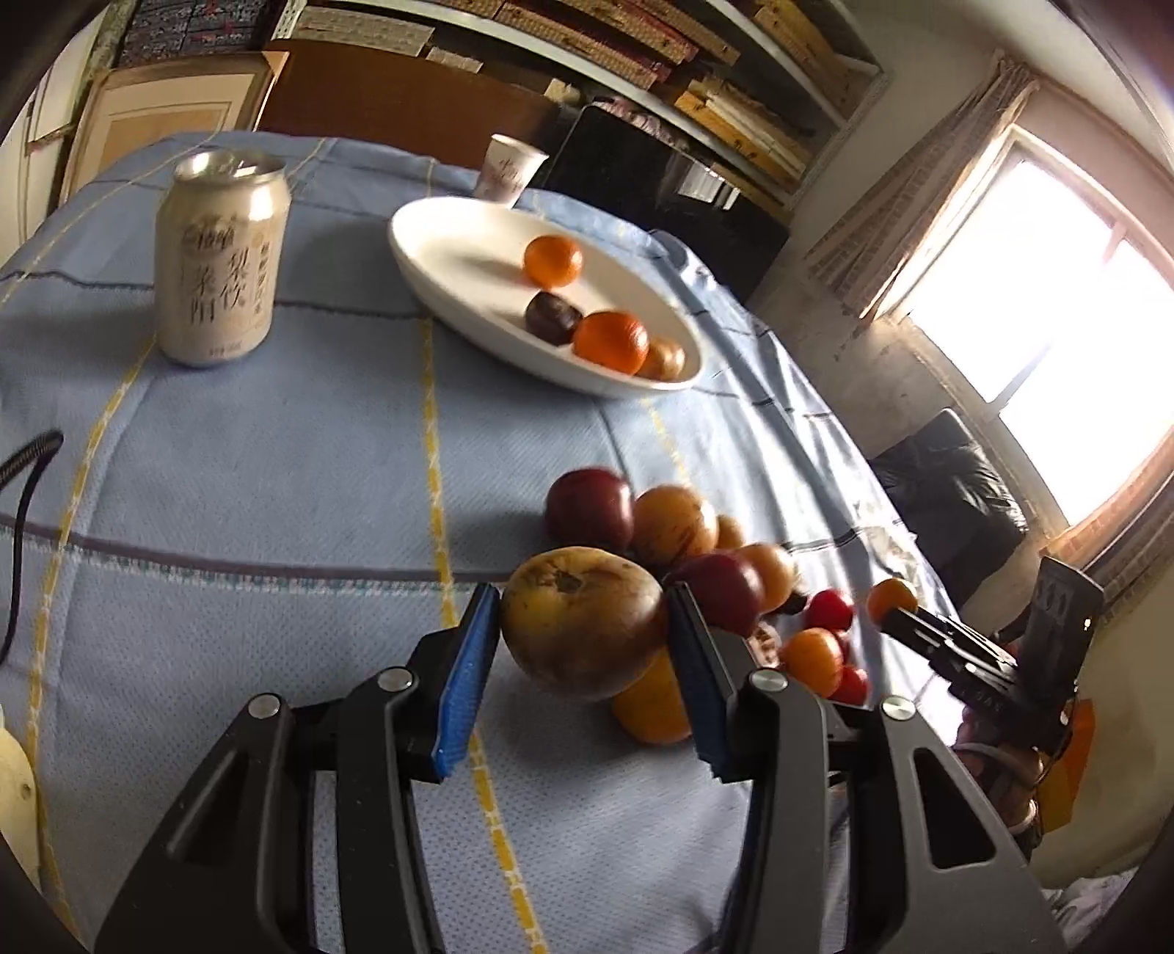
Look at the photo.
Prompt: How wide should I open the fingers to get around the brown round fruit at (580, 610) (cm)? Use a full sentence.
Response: For the brown round fruit at (580, 610), the width is 4.2 cm.

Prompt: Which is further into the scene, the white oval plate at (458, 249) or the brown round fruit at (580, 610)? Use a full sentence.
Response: Between the white oval plate at (458, 249) and the brown round fruit at (580, 610), the object deeper in the scene is the white oval plate.

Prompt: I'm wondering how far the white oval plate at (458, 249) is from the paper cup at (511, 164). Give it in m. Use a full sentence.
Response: Measured point to point, the paper cup at (511, 164) and the white oval plate at (458, 249) are 0.207 m apart.

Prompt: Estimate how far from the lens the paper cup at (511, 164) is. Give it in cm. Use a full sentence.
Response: The estimated depth of the paper cup at (511, 164) from the camera is 41.9 cm.

